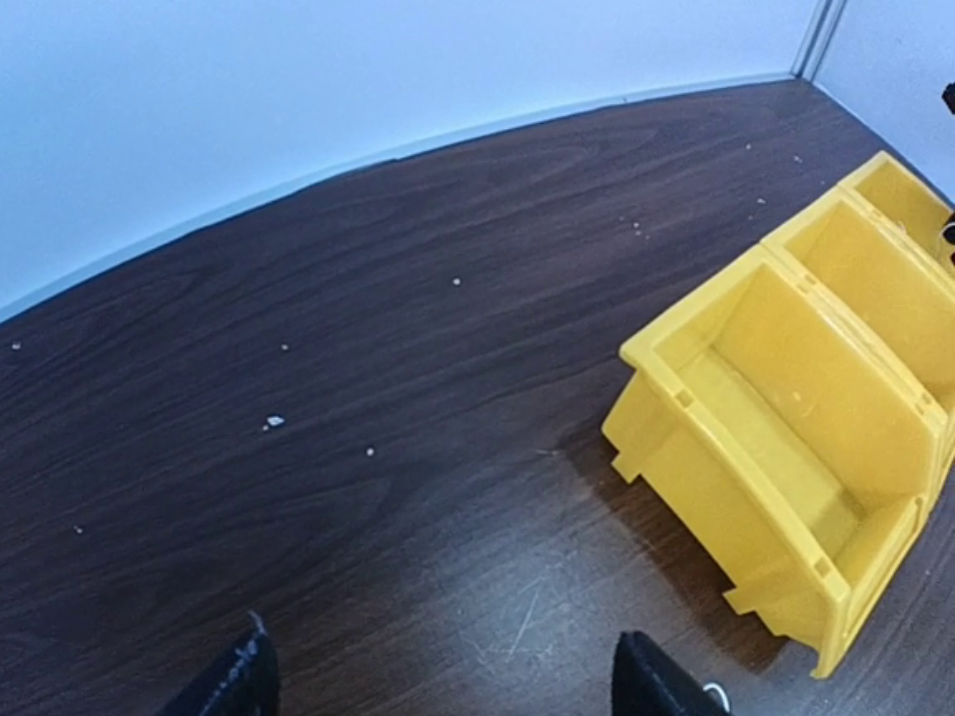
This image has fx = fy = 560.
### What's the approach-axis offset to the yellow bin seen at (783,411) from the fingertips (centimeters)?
18.9 cm

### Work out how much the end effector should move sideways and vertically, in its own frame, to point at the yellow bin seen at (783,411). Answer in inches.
right: 7.8 in; down: 2.0 in

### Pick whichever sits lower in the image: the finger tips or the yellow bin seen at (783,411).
the finger tips

